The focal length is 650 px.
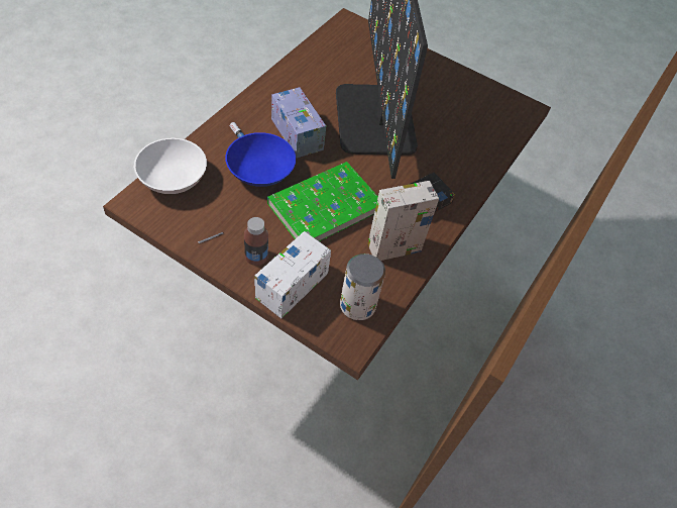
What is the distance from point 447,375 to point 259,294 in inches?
37.05

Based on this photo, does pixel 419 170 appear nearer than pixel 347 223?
No

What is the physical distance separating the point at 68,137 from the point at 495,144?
1584 millimetres

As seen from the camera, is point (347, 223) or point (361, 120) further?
point (361, 120)

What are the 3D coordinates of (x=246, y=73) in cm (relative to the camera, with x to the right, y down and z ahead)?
(-37.0, -72.6, 260.7)

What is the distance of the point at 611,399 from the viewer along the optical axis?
1.923m

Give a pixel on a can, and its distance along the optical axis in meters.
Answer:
(362, 286), 1.071 meters

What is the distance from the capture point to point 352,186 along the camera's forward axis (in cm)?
132.2

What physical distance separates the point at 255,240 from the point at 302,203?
0.547 feet

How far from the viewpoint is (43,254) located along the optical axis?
79.81 inches

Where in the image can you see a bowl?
(170, 166)

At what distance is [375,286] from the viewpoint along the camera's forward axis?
1.077 metres

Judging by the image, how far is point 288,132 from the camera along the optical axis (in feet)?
4.502

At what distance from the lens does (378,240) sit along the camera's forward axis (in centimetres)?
119.8

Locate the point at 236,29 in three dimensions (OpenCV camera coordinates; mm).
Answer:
(-434, -954, 2762)

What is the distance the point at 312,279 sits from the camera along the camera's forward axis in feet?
3.822

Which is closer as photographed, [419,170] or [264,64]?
[419,170]

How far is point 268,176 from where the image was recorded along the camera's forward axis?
134.0 centimetres

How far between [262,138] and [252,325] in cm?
75.0

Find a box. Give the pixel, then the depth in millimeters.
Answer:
[402,219], 1155 millimeters
